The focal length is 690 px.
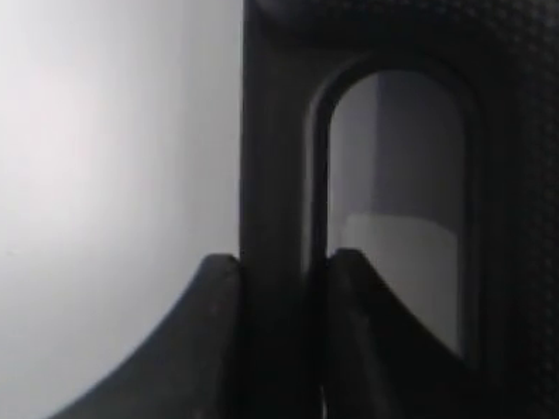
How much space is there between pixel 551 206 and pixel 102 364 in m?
0.108

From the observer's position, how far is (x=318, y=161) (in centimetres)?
11.6

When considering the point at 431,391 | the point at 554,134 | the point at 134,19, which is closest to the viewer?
the point at 431,391

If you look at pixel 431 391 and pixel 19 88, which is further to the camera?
pixel 19 88

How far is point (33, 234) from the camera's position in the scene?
0.540ft

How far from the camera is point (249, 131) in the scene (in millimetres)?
116

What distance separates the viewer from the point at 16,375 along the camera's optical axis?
0.549ft

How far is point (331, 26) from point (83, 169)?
83 mm

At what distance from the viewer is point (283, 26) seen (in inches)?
4.21

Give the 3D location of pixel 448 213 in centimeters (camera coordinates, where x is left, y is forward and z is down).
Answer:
(-3.6, 14.8, 0.1)

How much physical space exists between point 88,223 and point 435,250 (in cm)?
7.9

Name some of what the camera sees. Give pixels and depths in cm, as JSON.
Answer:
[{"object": "handle", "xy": [281, 123], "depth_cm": 11.4}]

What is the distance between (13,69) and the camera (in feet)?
0.531

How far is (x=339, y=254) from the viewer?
0.117 m

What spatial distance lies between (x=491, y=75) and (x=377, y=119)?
1.88 inches

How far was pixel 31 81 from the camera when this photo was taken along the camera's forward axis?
16.2 cm

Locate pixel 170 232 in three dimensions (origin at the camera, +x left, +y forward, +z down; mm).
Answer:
(25, 161, 5)

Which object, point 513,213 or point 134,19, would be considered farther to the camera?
point 134,19
